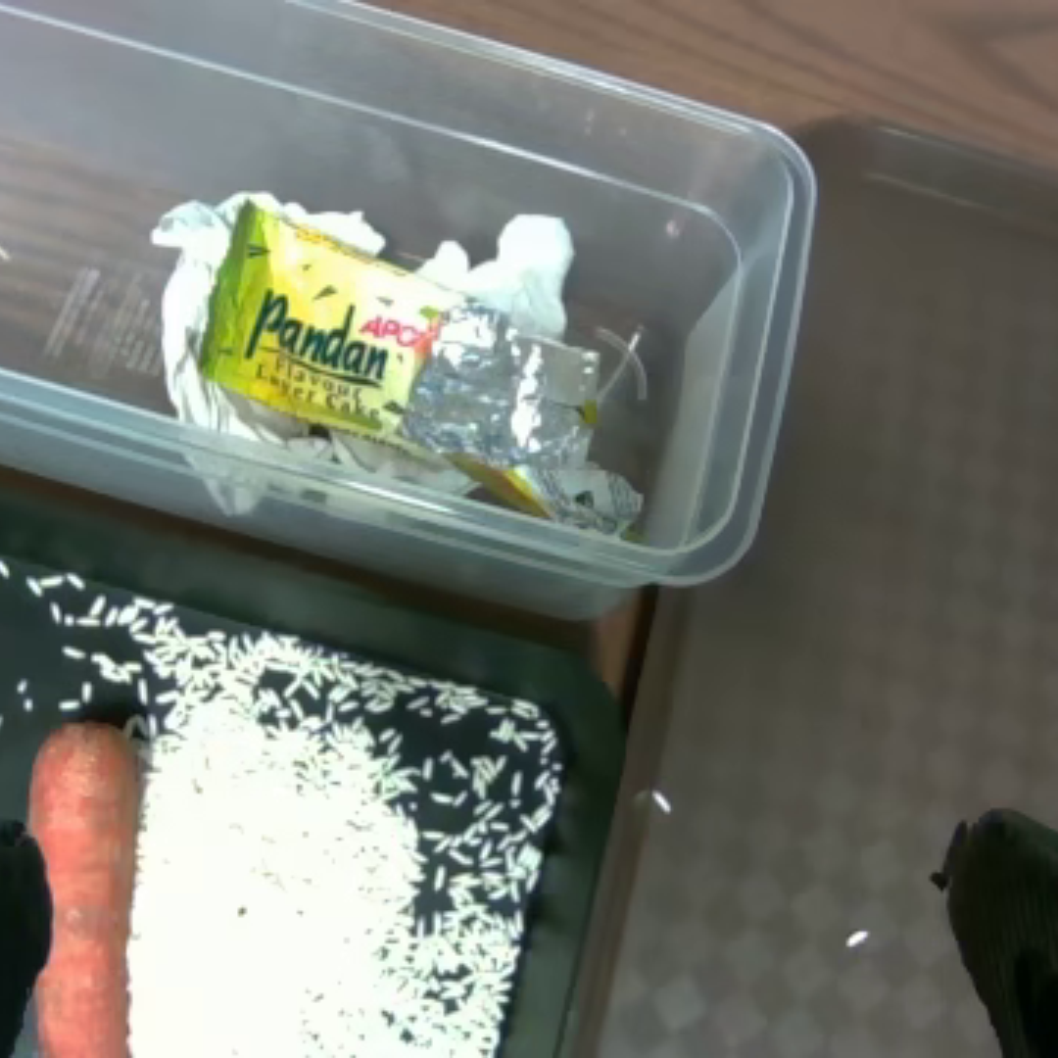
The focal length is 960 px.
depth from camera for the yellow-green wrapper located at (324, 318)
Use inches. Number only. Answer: 11.0
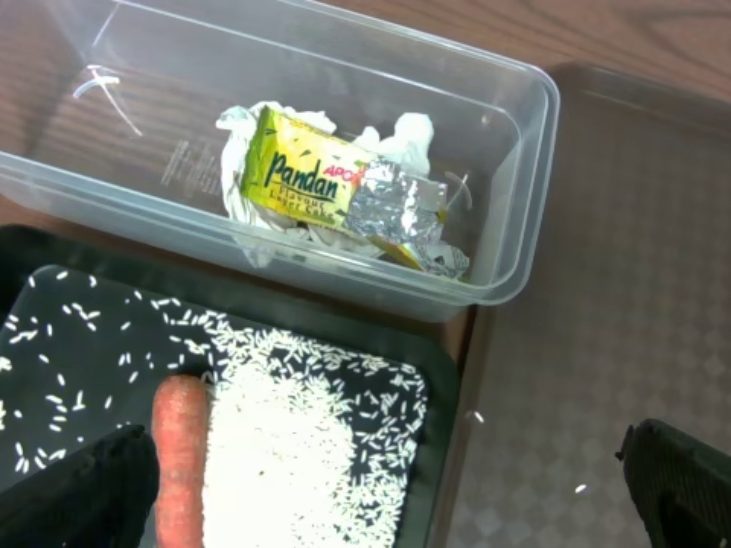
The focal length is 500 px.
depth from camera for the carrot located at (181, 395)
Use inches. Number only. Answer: 10.1
